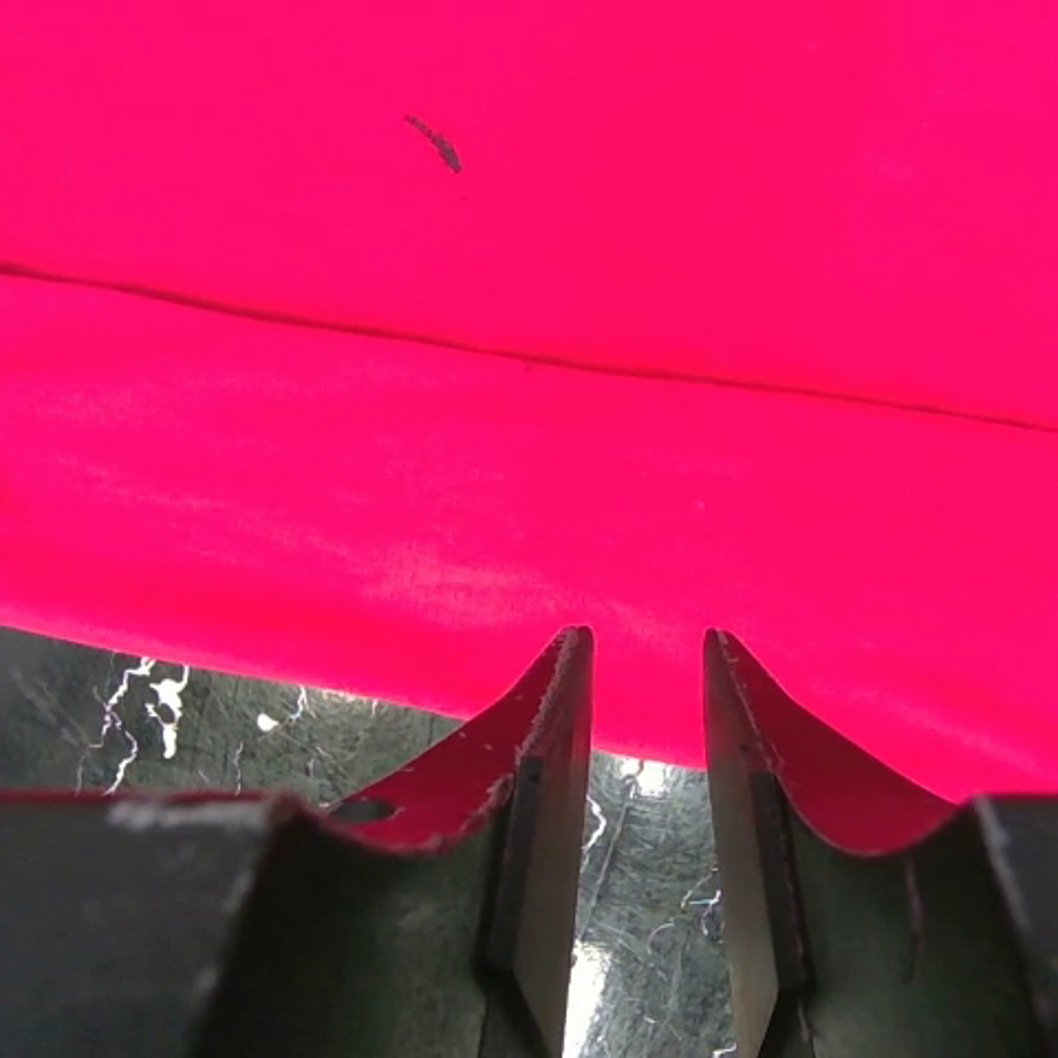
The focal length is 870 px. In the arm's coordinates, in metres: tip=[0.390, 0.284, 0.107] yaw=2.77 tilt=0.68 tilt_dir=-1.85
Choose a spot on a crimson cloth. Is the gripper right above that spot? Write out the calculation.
Crimson cloth: at (893, 340)
Where the gripper would land: (672, 544)
Error right in the picture: about 0.058 m
Error up in the picture: about 0.054 m
Picture right, in the arm's axes = (cos(yaw), sin(yaw)) = (cos(2.77), sin(2.77)) = (-0.932, 0.363)
Picture up, in the arm's axes = (-sin(yaw), cos(yaw)) = (-0.363, -0.932)
Move = error right * picture right + error up * picture up = 0.058 * (-0.932, 0.363) + 0.054 * (-0.363, -0.932) = (-0.074, -0.029) m
Target = tip + move = (0.390, 0.284) + (-0.074, -0.029) = (0.316, 0.255) m
Distance to move = sqrt((-0.074)^2 + (-0.029)^2) = 0.079 m
Lined up (within 0.02 m)? 0.079 >= 0.02, so no
